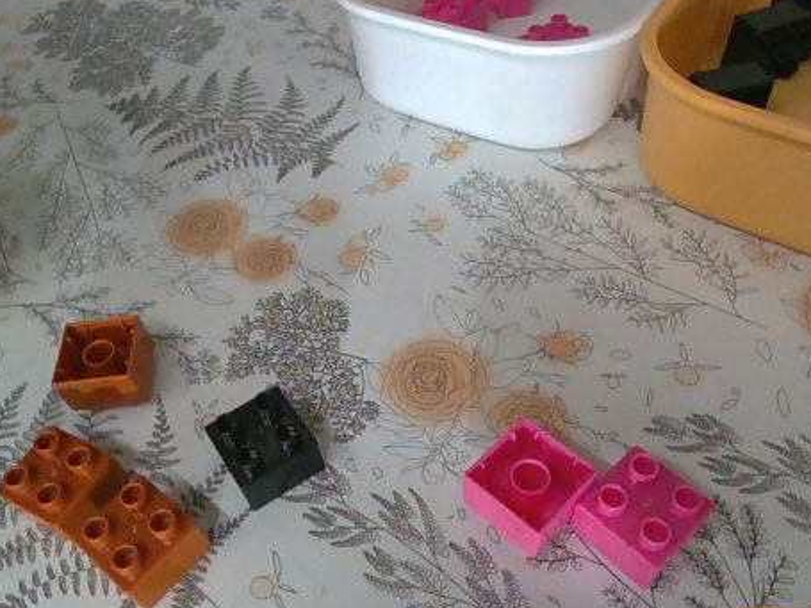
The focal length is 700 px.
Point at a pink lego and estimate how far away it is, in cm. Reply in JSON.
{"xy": [640, 510], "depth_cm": 22.1}
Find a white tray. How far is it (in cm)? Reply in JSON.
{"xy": [530, 95], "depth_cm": 32.0}
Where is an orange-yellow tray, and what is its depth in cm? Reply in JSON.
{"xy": [783, 172], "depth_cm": 26.7}
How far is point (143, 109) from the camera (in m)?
0.411
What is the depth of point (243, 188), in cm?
36.0
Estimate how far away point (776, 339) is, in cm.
27.5
